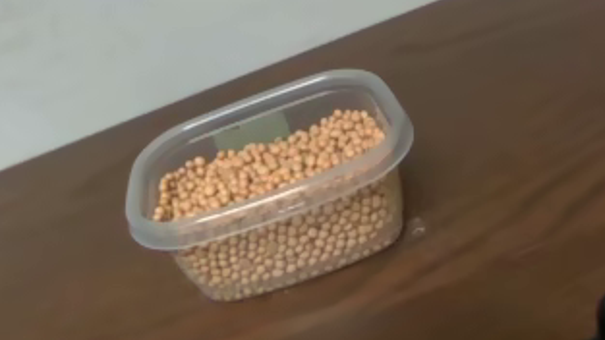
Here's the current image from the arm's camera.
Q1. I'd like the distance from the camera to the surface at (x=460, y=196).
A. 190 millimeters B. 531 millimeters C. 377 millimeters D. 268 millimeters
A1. C

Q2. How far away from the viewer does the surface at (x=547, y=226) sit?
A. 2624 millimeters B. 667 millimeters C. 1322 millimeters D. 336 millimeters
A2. D

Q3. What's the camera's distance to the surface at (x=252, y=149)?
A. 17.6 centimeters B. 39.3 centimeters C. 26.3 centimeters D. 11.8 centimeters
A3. B

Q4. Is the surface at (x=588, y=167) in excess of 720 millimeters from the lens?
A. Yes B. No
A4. B

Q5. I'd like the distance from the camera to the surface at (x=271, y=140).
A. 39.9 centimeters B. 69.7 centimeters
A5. A

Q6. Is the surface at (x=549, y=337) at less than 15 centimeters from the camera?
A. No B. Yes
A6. A

